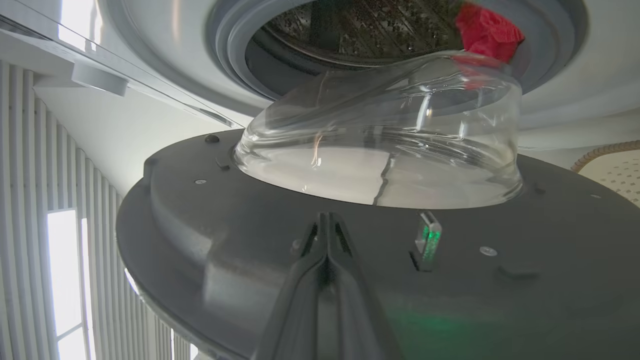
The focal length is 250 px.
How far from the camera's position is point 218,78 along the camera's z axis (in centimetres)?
25.9

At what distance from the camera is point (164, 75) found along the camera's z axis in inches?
9.22

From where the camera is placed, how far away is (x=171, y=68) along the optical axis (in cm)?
23.2

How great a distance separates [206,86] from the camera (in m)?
0.281

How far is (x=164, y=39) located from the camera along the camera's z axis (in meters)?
0.181
